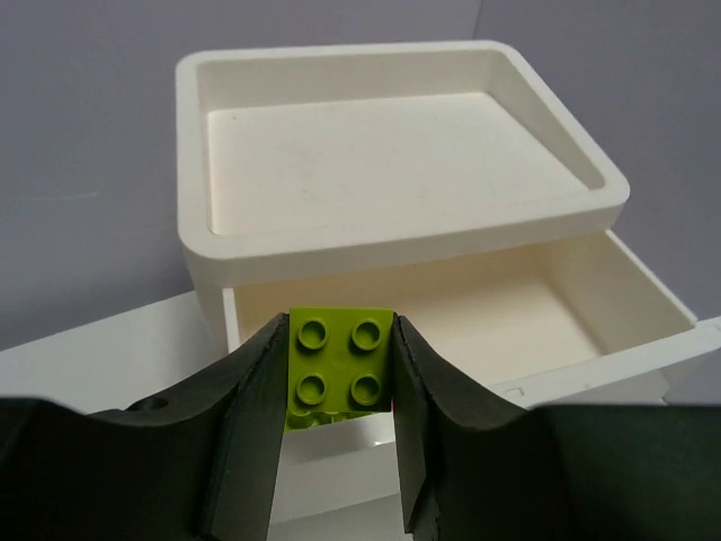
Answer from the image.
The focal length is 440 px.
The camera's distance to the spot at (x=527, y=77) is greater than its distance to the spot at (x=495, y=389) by 14.4 centimetres.
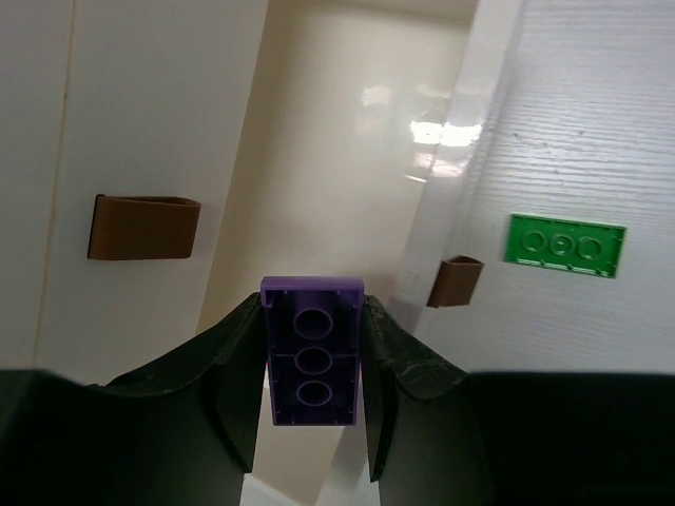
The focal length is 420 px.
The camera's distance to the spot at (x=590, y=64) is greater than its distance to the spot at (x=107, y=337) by 9.7 centimetres.
